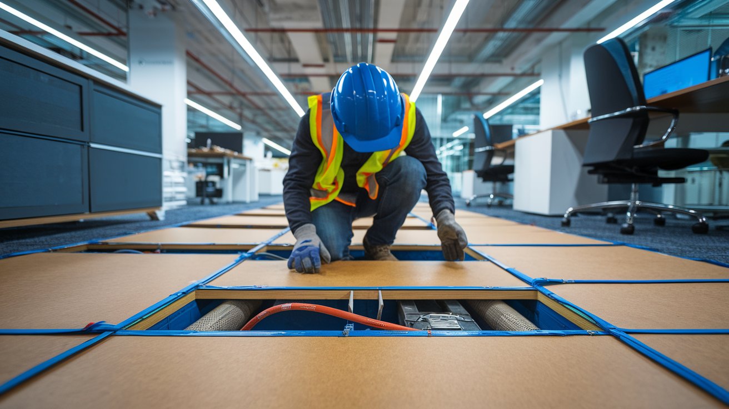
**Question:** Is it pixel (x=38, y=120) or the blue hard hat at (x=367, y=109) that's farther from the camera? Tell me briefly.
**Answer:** The more distant is pixel (x=38, y=120).

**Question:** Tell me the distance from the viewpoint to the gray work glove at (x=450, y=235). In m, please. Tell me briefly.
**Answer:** The gray work glove at (x=450, y=235) sits about 1.25 metres away.

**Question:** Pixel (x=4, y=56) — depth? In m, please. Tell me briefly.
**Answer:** Close to 1.70 metres.

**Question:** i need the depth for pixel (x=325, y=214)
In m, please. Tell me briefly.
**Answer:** 1.42 metres, roughly.

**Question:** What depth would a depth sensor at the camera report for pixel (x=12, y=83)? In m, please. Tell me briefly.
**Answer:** Around 1.74 metres.

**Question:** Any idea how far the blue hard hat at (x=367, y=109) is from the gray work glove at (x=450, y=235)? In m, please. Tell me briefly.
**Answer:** ~0.49 metres

